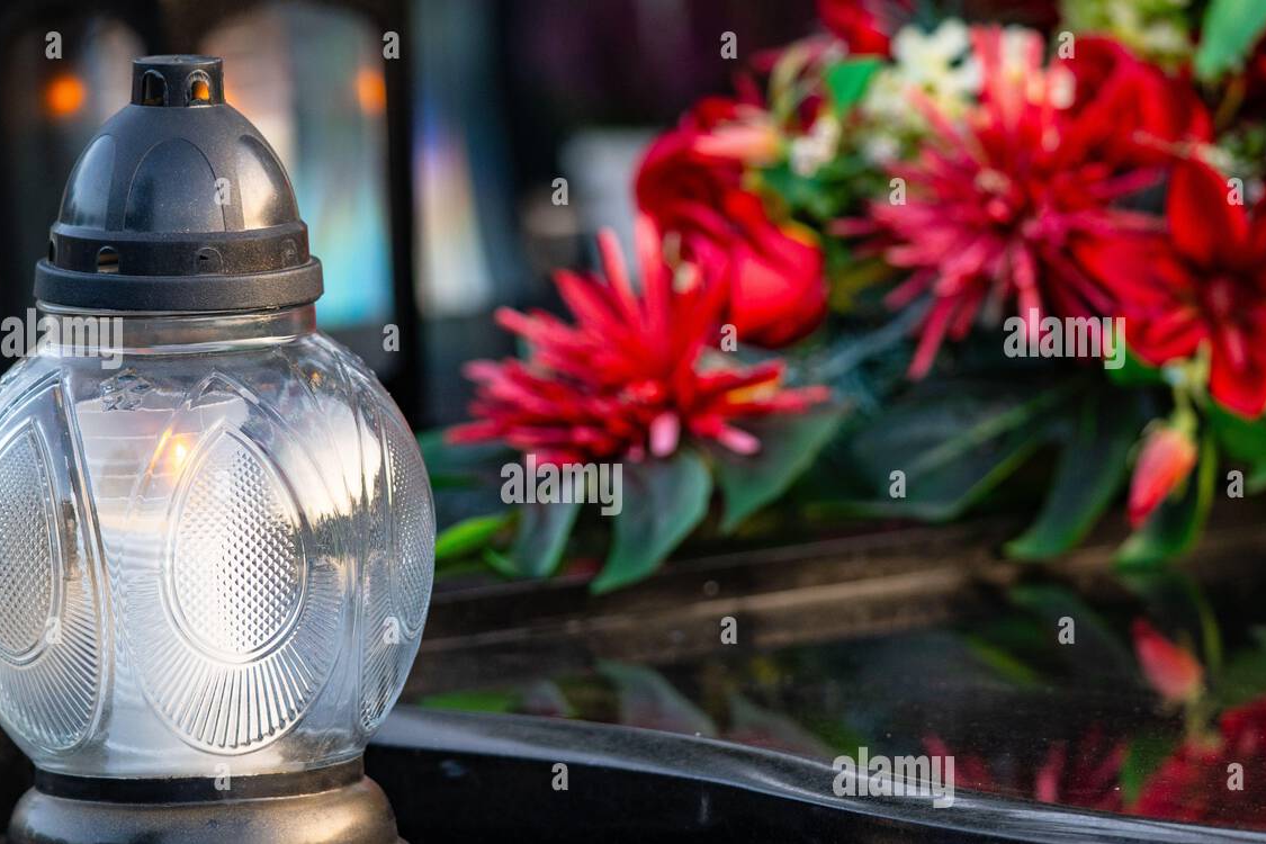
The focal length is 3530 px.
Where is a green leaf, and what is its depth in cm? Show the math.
Pixel: (955, 447)
Opposite edges: (853, 505), (1082, 385)
Span in the image = √((1082 - 853)² + (505 - 385)²) = 259 px
True span ≈ 10.5 cm
Depth = focal length × true span / span in the image = 3530 × 10.5 / 259 = 143.1 cm
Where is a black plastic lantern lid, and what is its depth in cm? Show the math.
Pixel: (177, 208)
Opposite edges: (63, 205), (294, 208)
Span in the image = √((294 - 63)² + (208 - 205)²) = 231 px
True span ≈ 6.7 cm
Depth = focal length × true span / span in the image = 3530 × 6.7 / 231 = 102.4 cm
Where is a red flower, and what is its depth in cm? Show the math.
Pixel: (625, 368)
Opposite edges: (478, 388), (824, 388)
Span in the image = 824 - 478 = 346 px
True span ≈ 13.2 cm
Depth = focal length × true span / span in the image = 3530 × 13.2 / 346 = 134.7 cm
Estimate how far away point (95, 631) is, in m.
1.019
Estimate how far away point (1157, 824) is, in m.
1.026
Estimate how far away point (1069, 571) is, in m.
1.448
